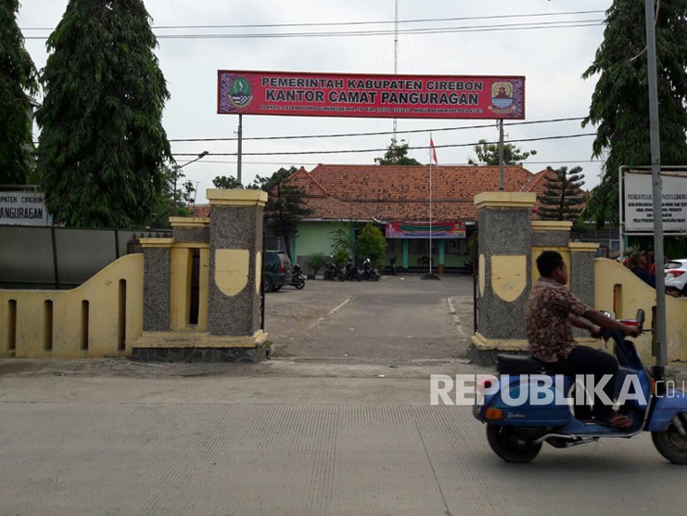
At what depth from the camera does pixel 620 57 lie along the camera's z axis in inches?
845

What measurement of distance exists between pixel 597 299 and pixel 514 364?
5.27 meters

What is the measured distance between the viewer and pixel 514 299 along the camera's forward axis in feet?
34.1

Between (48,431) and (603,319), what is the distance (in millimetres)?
5239

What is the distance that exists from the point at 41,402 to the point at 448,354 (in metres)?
6.55

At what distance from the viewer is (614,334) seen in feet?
19.0

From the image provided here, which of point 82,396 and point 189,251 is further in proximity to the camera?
point 189,251

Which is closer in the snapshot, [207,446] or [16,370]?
[207,446]

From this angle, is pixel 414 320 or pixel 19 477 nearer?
pixel 19 477

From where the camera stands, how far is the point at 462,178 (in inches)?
1899

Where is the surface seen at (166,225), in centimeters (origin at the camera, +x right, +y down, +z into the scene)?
(-993, -185, 4036)

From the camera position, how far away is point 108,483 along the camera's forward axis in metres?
5.49

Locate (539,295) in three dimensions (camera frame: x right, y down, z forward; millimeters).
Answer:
(1610, 309, 5855)

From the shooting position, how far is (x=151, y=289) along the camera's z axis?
1060 cm

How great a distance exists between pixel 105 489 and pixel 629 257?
32.0ft

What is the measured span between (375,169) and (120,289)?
39710mm

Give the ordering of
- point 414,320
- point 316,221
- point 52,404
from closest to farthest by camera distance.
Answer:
point 52,404
point 414,320
point 316,221

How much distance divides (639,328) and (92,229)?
9.61 meters

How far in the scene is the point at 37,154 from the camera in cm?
1881

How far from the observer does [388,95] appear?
12611mm

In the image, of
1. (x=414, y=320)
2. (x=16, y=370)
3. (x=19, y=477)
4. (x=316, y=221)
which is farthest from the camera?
(x=316, y=221)

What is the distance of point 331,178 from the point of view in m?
48.7

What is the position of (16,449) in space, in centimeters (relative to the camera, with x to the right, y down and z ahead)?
(-289, 169, 639)
